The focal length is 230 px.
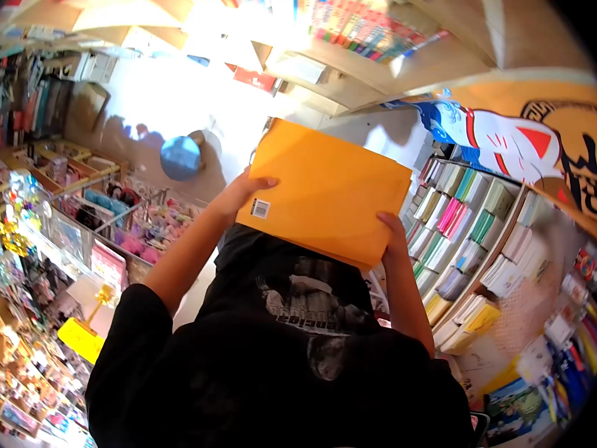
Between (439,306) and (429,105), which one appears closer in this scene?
(429,105)

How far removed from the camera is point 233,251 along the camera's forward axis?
1.741ft

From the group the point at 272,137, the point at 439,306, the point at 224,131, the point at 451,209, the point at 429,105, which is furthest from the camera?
the point at 224,131

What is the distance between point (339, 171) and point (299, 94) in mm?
1011

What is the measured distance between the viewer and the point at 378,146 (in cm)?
136.3

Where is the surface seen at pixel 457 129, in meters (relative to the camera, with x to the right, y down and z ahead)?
(0.639, -0.370, 0.688)

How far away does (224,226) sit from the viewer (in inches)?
16.41

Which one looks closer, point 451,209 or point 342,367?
point 342,367

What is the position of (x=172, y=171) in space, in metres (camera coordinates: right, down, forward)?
(-0.760, -0.326, 1.226)

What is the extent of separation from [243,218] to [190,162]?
97.8 centimetres

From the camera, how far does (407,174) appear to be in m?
0.417

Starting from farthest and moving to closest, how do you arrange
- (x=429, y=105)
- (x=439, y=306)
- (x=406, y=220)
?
(x=406, y=220) → (x=439, y=306) → (x=429, y=105)

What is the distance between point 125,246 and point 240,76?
38.19 inches

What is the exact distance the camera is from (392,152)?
4.504 feet

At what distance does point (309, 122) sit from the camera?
1321mm

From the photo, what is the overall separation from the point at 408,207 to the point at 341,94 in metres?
1.081

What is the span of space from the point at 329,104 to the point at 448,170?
2.745 feet

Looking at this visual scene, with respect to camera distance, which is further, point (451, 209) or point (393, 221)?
point (451, 209)

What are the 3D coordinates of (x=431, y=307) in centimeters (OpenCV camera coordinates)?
(69.0, 41.6, 97.7)

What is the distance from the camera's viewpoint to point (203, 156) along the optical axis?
1.373m

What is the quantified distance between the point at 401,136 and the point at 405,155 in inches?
5.57

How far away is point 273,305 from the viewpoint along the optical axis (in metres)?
0.308

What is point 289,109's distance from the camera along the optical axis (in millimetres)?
1256
